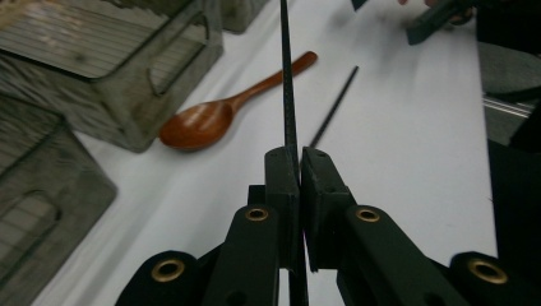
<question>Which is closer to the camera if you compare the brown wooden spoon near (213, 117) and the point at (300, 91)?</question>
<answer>the brown wooden spoon near (213, 117)</answer>
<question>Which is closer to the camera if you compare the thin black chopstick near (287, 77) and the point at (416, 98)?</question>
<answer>the thin black chopstick near (287, 77)</answer>
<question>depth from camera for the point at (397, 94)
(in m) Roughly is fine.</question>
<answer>0.27 m</answer>
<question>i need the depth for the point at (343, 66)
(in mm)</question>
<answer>295 mm</answer>
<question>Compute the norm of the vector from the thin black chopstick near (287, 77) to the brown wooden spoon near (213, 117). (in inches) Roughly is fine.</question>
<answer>3 in</answer>
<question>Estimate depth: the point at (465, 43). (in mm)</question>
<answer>328 mm</answer>
